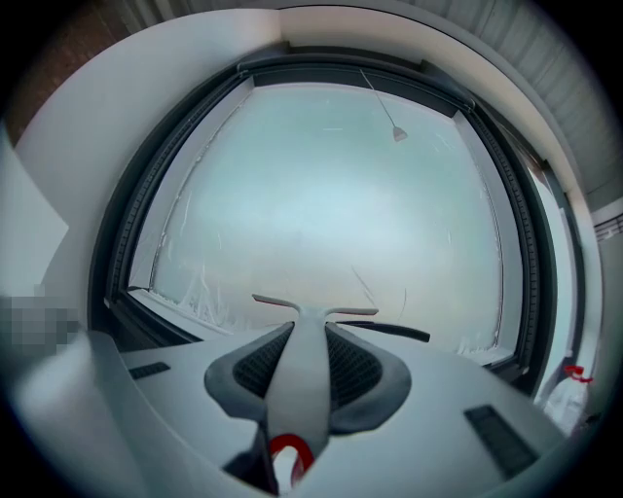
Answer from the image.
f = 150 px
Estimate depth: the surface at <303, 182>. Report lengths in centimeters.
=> about 24.0 cm
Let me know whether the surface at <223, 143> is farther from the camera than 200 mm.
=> yes
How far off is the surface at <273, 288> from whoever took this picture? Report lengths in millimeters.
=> about 199 mm
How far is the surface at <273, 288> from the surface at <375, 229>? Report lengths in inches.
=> about 6.9 in
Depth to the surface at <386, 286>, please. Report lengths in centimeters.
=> about 19.2 cm
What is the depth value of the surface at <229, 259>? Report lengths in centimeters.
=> about 21.4 cm
